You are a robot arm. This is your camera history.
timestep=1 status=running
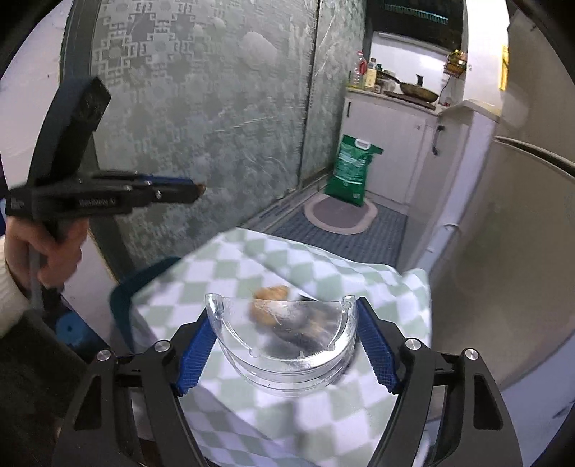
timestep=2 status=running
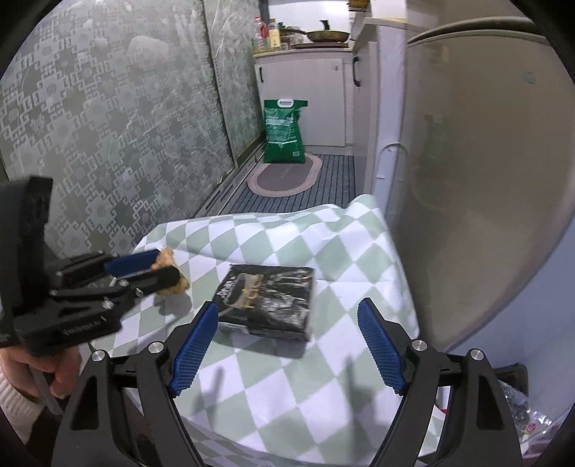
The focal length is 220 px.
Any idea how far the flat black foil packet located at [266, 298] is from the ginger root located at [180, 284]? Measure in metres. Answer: 0.08 meters.
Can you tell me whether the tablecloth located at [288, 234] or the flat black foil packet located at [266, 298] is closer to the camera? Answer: The flat black foil packet.
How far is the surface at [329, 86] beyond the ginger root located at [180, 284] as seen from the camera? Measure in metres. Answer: 0.89 meters.
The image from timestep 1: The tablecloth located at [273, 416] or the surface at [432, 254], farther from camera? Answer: The surface at [432, 254].
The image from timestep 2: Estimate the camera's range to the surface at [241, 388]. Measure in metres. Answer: 0.12 meters.
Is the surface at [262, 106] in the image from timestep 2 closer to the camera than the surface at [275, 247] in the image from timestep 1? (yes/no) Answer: No.
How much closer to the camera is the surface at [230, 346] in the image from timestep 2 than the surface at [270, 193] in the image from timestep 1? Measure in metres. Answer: 0.81 meters.
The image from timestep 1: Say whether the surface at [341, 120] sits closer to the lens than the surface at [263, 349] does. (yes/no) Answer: No.
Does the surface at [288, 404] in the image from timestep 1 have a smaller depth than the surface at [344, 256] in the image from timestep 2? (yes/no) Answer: Yes.
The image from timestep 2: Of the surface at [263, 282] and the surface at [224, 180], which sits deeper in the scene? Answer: The surface at [224, 180].
